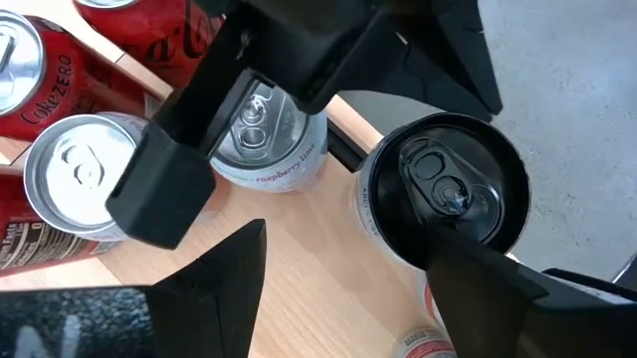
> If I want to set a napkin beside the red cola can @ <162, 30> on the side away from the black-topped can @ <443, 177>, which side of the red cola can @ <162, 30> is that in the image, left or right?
Left
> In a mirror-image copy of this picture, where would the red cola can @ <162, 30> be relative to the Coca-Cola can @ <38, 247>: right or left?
Left
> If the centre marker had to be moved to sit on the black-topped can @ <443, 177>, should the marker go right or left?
Right
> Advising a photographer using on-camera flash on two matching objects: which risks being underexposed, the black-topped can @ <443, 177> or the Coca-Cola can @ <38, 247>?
The Coca-Cola can
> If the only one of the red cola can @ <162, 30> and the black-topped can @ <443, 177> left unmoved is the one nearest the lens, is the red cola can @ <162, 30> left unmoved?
No
